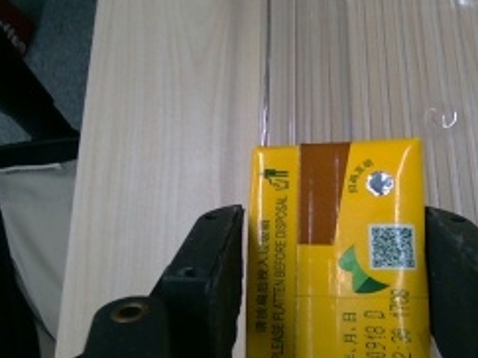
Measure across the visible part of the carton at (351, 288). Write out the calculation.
Real size ~ 3.2 cm
Opposite edges: (246, 288), (427, 288)
Apparent size = 427 - 246 = 181 px
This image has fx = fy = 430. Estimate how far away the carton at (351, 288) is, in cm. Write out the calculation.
Distance from the camera = focal length * real size / apparent size = 430 * 3.2 / 181 = 7.6 cm
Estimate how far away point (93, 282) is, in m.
0.220
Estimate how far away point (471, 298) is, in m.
0.067
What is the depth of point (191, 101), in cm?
24.2
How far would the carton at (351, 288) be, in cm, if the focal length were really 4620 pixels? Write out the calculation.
Distance from the camera = focal length * real size / apparent size = 4620 * 3.2 / 181 = 81.7 cm
